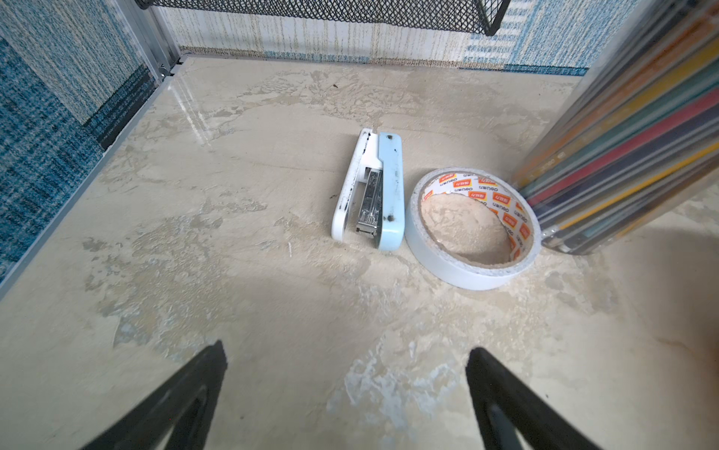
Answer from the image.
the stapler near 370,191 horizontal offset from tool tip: 1.6 cm to the right
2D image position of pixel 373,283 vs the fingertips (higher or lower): higher
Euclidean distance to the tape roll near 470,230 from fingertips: 15.0 cm
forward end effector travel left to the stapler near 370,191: 11.6 cm
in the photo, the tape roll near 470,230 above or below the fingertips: above
